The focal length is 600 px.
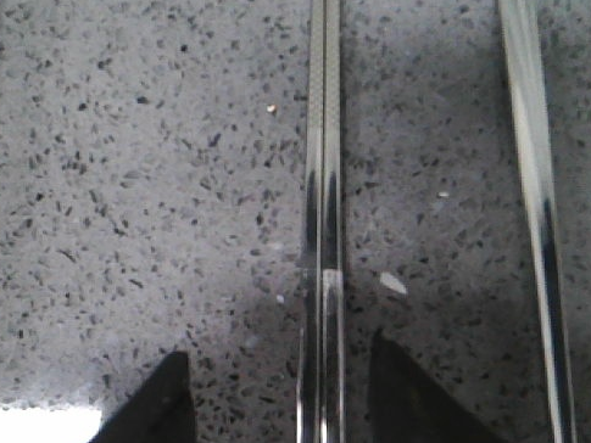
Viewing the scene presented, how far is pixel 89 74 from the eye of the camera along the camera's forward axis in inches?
6.12

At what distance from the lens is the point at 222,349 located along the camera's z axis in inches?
5.82

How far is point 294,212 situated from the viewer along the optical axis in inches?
5.96

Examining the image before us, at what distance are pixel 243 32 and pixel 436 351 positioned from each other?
0.309 feet

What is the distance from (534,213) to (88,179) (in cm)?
11.1

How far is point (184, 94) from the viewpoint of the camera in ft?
0.507

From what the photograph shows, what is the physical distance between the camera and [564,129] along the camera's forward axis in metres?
0.153

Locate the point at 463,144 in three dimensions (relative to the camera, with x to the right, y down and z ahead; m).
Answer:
(0.042, -0.019, 0.153)

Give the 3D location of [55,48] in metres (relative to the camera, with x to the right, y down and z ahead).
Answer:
(-0.063, -0.045, 0.156)

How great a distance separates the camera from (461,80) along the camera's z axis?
0.154 m

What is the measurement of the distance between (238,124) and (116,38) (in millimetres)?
40

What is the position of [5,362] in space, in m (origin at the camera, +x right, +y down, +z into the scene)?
(-0.073, 0.035, 0.148)

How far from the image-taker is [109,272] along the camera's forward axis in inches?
5.91

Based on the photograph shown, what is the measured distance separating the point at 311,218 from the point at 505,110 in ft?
0.182

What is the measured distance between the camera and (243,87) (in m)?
0.155

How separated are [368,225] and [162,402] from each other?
0.076m

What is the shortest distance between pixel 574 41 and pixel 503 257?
0.057m

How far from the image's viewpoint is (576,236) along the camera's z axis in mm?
150
